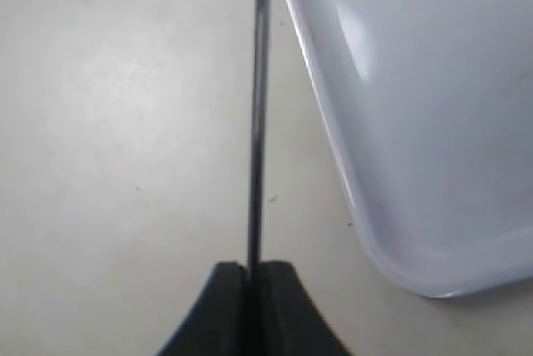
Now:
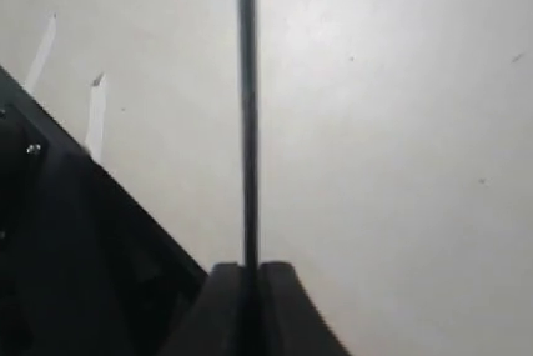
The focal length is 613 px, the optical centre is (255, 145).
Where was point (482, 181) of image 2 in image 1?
hidden
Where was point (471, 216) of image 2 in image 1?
hidden
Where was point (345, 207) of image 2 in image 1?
[132, 334]
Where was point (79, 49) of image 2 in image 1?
out of view
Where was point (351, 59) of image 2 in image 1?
[138, 189]
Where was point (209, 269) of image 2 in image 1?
out of view
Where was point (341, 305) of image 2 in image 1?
out of view
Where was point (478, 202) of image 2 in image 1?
hidden
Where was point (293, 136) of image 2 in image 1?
[84, 262]
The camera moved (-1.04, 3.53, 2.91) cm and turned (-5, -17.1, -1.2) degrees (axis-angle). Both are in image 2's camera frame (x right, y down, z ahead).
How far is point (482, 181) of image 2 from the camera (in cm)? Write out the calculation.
Match in image 1: hidden, so can't triangulate
Estimated depth ≈ 23.8 cm
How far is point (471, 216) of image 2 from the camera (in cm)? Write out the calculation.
Match in image 1: hidden, so can't triangulate
Estimated depth ≈ 23.7 cm
